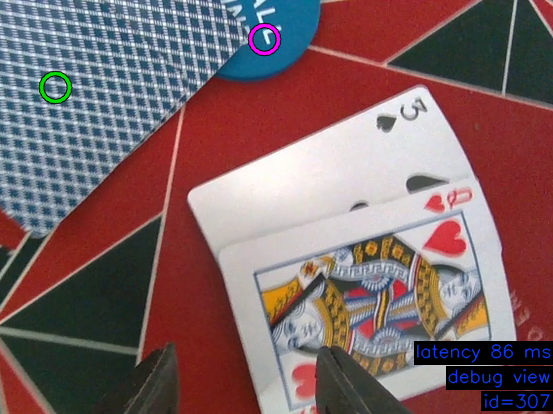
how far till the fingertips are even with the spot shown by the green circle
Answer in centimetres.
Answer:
4.2 centimeters
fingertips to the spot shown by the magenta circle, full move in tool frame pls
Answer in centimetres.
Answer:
right by 0.5 centimeters / up by 7.5 centimeters / forward by 5.7 centimeters
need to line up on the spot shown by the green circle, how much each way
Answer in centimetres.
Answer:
left by 5.5 centimeters / up by 6.3 centimeters
